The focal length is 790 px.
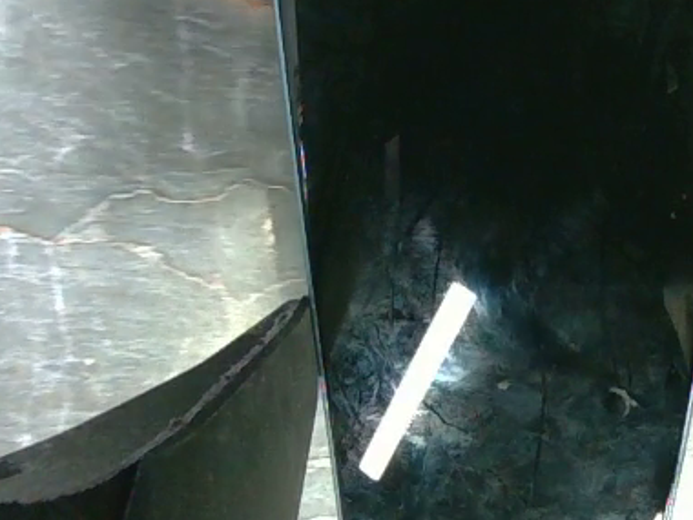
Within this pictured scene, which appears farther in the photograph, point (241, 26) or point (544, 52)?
point (241, 26)

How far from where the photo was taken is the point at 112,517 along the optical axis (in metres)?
0.07

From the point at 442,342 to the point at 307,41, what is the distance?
57mm

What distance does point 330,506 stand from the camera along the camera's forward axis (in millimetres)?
238

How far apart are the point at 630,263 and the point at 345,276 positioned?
49mm

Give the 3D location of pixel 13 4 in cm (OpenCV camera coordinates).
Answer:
(-5.4, -4.3, 14.2)

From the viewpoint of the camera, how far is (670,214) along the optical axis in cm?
12.2

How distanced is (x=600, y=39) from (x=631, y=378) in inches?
2.50

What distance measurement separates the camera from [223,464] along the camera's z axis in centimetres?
9.5

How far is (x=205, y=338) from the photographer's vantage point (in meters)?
0.19

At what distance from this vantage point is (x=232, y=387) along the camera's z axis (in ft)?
0.34

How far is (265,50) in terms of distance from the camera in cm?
15.4

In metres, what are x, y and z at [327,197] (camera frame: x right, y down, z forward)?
(-0.003, -0.010, 0.133)

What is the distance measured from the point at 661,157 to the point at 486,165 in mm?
28

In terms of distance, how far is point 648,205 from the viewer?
0.12m

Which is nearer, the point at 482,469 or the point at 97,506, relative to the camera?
the point at 97,506

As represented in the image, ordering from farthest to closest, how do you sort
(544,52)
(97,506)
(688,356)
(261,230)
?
(261,230), (688,356), (544,52), (97,506)

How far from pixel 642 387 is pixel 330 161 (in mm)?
70

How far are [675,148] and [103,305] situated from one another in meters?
0.12

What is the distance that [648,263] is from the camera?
12.7cm

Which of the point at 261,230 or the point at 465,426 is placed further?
the point at 261,230

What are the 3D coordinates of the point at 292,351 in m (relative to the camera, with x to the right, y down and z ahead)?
(-0.007, 0.014, 0.123)

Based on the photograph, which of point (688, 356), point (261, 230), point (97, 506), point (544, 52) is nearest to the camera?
point (97, 506)
